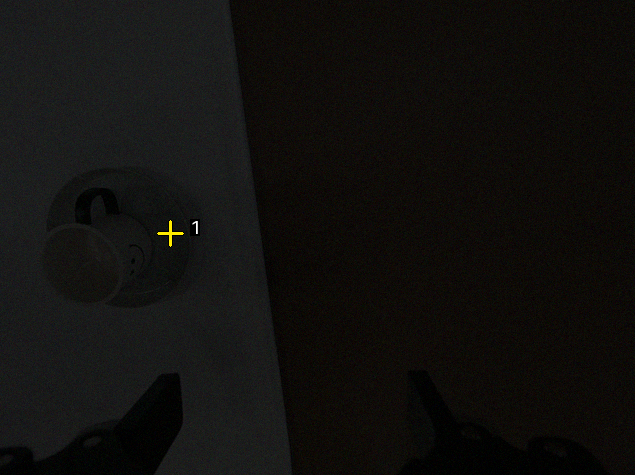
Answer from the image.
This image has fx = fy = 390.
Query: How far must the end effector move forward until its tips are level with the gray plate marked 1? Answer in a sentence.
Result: The fingertips would come level with the gray plate marked 1 after a forward move of 33.4cm.
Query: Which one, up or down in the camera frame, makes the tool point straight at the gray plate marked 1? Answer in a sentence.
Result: For pointing at the gray plate marked 1, the required shift in the wrist image is up.
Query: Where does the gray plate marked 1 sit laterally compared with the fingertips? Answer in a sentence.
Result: Measured left/right from the fingertips, the gray plate marked 1 sits 17.7cm left.
